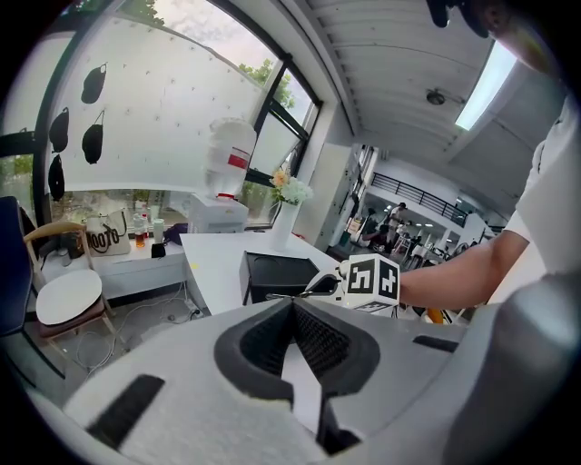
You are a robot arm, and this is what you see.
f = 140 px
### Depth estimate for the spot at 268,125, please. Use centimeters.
around 139.6 centimetres

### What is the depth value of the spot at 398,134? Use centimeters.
around 198.6 centimetres

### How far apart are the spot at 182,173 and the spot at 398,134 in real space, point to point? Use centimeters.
around 355.6 centimetres

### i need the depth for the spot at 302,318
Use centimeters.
around 8.7 centimetres

